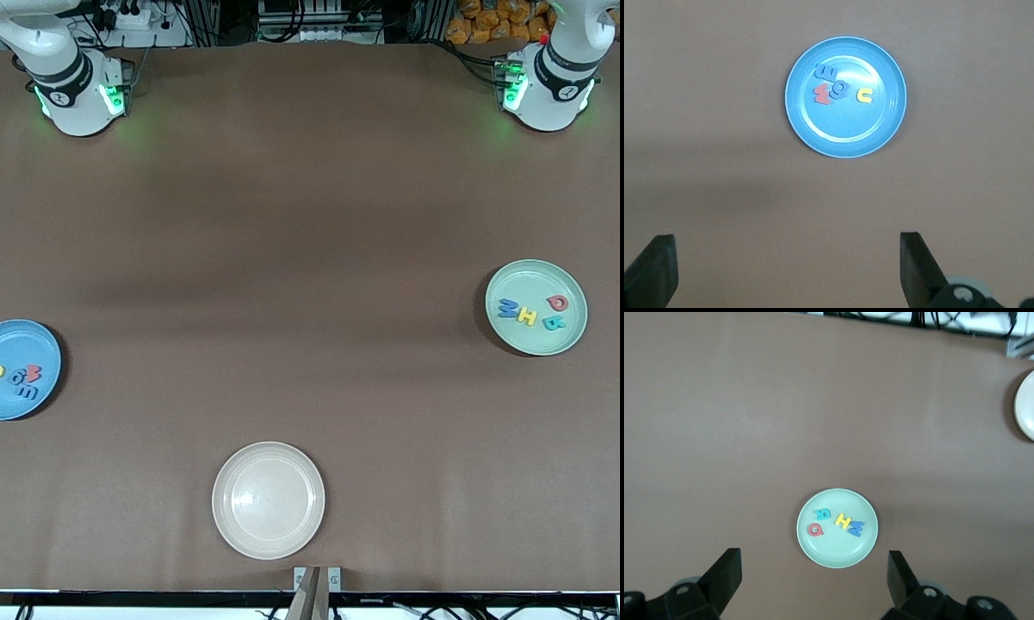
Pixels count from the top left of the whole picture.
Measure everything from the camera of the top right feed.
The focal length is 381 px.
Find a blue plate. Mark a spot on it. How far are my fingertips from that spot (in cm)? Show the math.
Where the fingertips would meet: at (789, 238), depth: about 16.4 cm
Blue plate: at (851, 136), depth: about 63.3 cm
Ahead = object depth - fingertip depth = 63.3 - 16.4 = 46.9 cm
Right of the fingertips: about 7.3 cm
Down from the fingertips: about 0.0 cm
Total distance = sqrt(ahead^2 + right^2 + down^2) = sqrt(46.9^2 + 7.3^2 + 0.0^2) = 47.5 cm
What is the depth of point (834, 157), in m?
0.618
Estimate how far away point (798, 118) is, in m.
0.623
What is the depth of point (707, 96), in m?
0.635
